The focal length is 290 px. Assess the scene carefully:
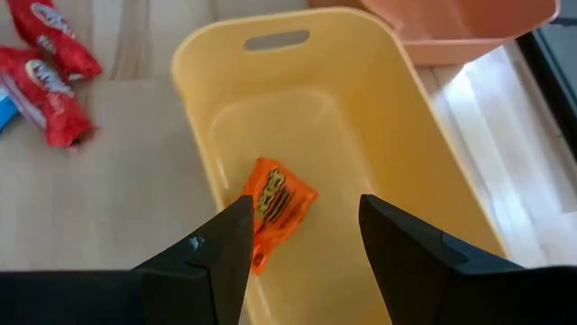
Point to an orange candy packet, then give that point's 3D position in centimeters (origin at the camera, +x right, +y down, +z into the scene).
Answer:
[275, 212], at (-0.7, 3.5, 19.8)

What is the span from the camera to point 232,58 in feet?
0.617

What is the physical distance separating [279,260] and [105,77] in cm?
18.9

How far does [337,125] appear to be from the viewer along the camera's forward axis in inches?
9.86

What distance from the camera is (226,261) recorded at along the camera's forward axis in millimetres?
69

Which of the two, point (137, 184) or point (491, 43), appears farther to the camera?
point (491, 43)

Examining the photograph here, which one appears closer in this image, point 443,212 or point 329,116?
point 443,212

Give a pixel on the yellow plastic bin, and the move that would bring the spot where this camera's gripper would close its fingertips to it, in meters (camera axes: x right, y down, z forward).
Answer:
(225,54), offset (-0.048, -0.085, 0.074)

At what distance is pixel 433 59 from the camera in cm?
28.1

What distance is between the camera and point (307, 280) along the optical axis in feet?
0.668

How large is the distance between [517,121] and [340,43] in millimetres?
232

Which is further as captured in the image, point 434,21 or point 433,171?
point 434,21

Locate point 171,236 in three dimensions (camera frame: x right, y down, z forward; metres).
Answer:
(-0.077, 0.051, 0.197)

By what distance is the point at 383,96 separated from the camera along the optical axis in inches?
8.26

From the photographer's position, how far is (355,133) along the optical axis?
246 mm

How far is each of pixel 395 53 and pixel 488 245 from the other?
12.9 centimetres

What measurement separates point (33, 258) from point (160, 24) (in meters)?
0.194

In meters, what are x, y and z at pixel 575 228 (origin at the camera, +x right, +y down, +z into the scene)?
(0.277, 0.065, 0.279)

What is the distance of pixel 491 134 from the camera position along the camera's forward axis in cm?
29.4
